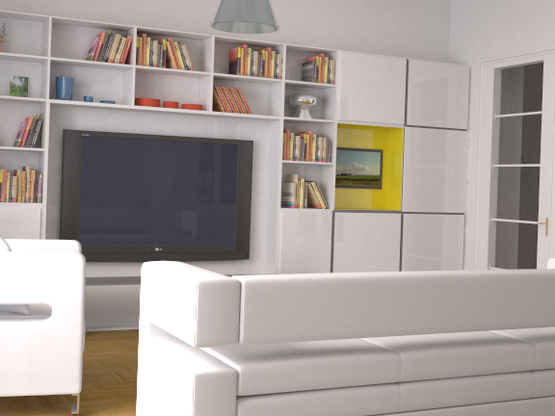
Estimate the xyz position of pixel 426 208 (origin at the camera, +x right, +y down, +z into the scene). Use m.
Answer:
(1.44, 0.00, 8.21)

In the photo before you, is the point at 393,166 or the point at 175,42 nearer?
the point at 175,42

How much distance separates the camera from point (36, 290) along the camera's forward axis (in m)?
4.36

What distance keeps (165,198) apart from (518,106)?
12.0 feet

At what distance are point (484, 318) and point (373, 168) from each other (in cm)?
454

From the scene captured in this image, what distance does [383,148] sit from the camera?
8.34m

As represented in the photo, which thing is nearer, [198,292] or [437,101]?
[198,292]

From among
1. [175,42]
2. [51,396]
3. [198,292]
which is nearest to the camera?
[198,292]

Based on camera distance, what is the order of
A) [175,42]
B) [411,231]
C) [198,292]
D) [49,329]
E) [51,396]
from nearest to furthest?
[198,292], [49,329], [51,396], [175,42], [411,231]

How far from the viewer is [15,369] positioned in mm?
4351

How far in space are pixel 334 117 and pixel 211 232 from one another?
1.54 meters

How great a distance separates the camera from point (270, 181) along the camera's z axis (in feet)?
25.5

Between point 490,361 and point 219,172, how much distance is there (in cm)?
412

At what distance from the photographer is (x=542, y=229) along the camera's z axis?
7366 millimetres

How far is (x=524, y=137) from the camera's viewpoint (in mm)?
8957

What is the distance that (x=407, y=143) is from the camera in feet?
26.6

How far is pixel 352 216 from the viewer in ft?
25.9

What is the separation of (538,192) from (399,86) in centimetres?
218

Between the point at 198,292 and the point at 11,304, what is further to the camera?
the point at 11,304

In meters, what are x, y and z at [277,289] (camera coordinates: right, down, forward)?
(0.00, 0.32, 3.41)

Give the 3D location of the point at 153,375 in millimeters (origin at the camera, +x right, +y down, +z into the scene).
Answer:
(-534, 724, 3767)

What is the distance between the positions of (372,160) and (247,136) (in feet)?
4.35

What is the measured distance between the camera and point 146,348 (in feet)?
12.7
